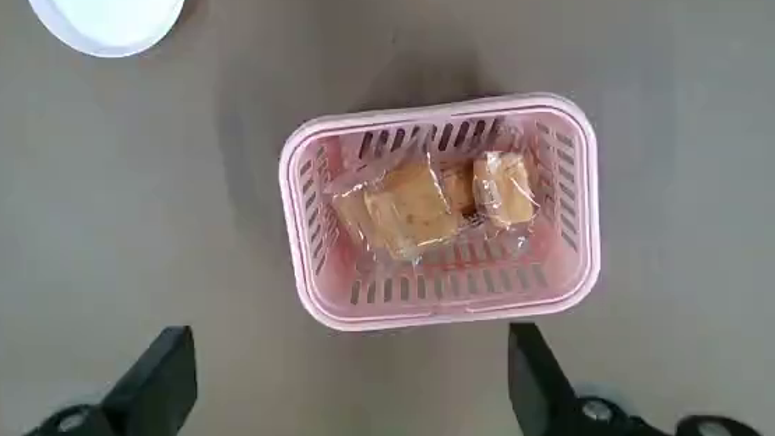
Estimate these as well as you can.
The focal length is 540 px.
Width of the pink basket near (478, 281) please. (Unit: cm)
18.7 cm.

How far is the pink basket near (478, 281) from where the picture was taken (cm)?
49.4 cm.

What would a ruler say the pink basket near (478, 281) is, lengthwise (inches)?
10.6 in.

